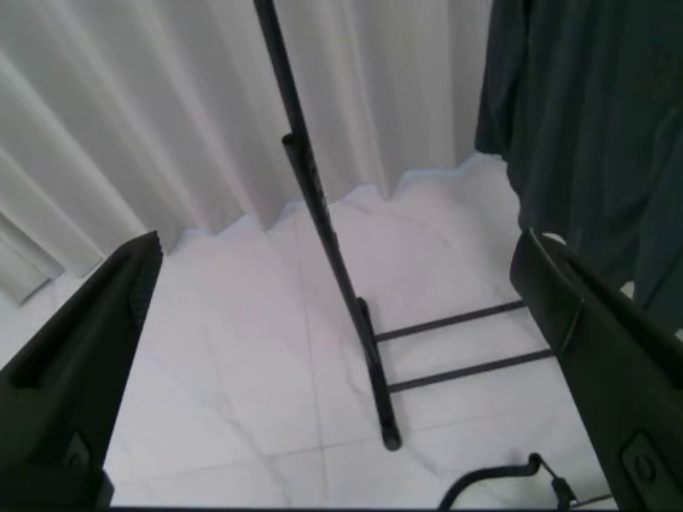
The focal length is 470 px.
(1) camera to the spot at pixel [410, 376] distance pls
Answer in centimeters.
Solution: roughly 116.7cm
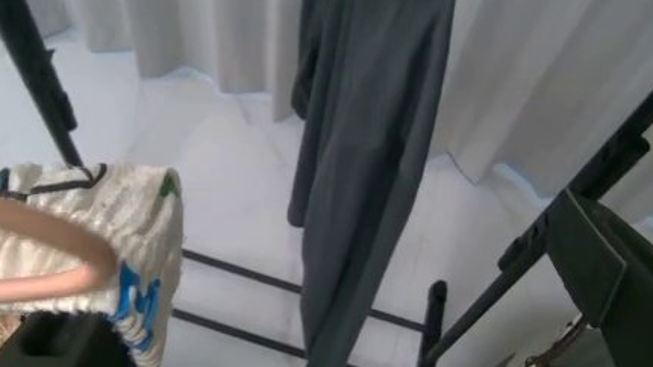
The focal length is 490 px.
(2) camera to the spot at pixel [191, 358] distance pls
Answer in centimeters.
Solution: roughly 101.4cm
